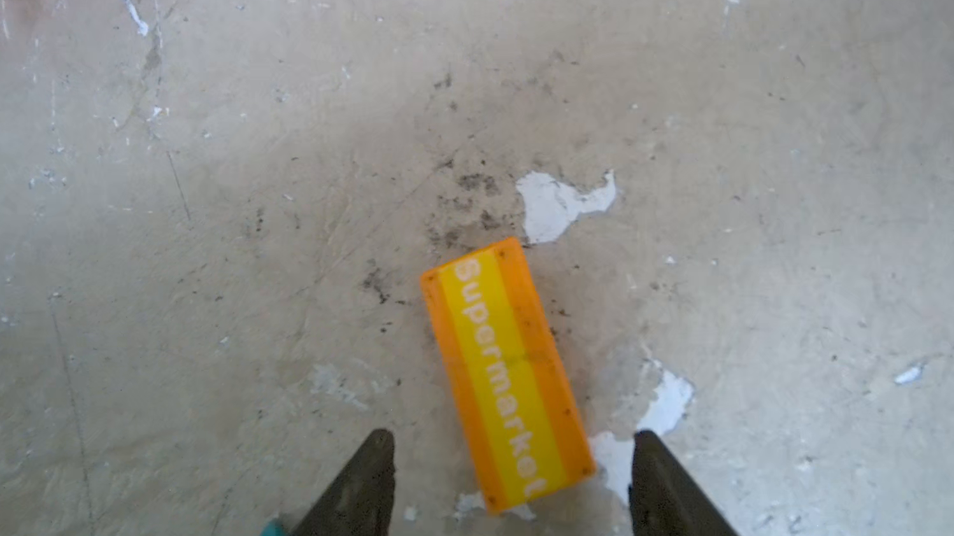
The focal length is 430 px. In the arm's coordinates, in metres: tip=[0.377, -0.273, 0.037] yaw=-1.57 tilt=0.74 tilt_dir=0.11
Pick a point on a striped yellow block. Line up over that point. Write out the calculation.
Striped yellow block: pixel (521, 419)
Going straight down, the gripper lands at: (512, 451)
Error right in the picture ≈ 0.002 m
Error up in the picture ≈ 0.007 m
Picture right, in the arm's axes = (cos(yaw), sin(yaw)) = (cos(-1.57), sin(-1.57)) = (0.001, -1.000)
Picture up, in the arm's axes = (-sin(yaw), cos(yaw)) = (1.000, 0.001)
Move = error right · picture right + error up · picture up = 0.002 · (0.001, -1.000) + 0.007 · (1.000, 0.001) = (0.007, -0.002) m
Goal = tip + move = (0.377, -0.273) + (0.007, -0.002) = (0.384, -0.275) m
Distance to move = √(0.007² + (-0.002)²) = 0.007 m
Lined up before moving (within 0.02 m)? 0.007 < 0.02, so yes
